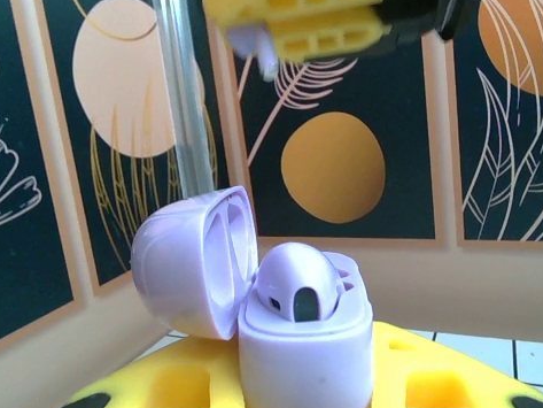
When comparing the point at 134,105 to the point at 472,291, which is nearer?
the point at 472,291

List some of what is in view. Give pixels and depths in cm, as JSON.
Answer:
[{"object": "open case", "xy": [198, 259], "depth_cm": 7.1}]

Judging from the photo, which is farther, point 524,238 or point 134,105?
point 134,105

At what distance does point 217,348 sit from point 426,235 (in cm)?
64.7

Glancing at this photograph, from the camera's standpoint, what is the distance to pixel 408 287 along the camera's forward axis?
2.330ft

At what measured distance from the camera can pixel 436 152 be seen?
25.26 inches

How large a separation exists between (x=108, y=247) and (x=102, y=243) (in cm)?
1.4

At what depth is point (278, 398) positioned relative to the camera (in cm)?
6.6

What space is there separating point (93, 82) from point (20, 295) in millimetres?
298

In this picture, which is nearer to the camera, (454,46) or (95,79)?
(454,46)

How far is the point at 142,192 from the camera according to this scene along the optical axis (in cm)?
73.8

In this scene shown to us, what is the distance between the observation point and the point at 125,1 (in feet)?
2.30

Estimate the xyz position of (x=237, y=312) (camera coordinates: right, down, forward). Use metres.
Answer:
(-0.006, 0.018, 0.079)

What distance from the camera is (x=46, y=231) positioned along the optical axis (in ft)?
1.94

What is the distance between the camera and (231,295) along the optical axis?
0.08 meters

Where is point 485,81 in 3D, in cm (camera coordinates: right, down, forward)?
(29.0, -16.7, 58.8)

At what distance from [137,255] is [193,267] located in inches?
0.44

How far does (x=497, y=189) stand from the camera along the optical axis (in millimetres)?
616
